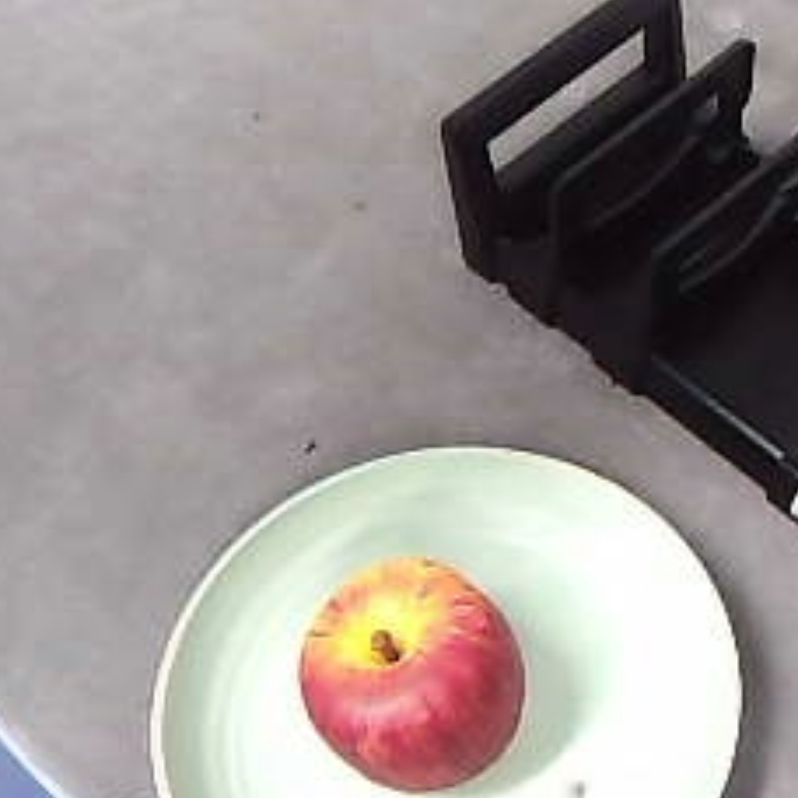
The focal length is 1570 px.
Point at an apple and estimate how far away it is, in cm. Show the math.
Position in the image: (411, 663)
Endpoints: (332, 595), (495, 758)
Span in pixels = √((495 − 332)² + (758 − 595)²) = 231 px
True span ≈ 7.5 cm
Depth = focal length × true span / span in pixels = 1570 × 7.5 / 231 = 51.0 cm
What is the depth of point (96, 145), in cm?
70.4
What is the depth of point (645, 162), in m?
0.62
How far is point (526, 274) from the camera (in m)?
0.63
